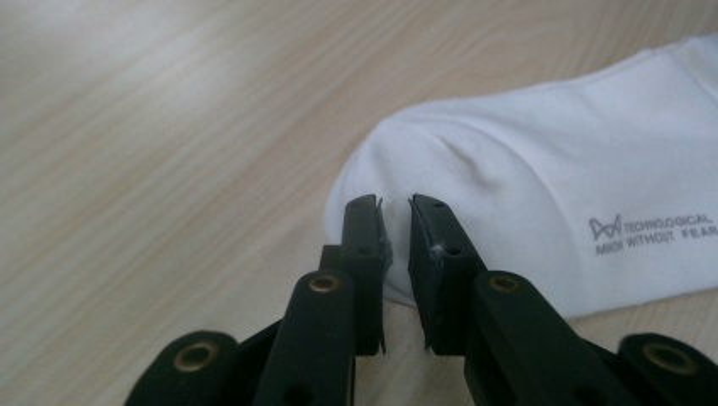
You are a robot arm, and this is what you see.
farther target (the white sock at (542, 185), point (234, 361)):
white sock at (542, 185)
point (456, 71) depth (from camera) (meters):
0.152
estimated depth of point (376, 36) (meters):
0.163
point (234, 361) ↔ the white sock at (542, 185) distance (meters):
0.088
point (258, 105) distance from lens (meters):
0.147
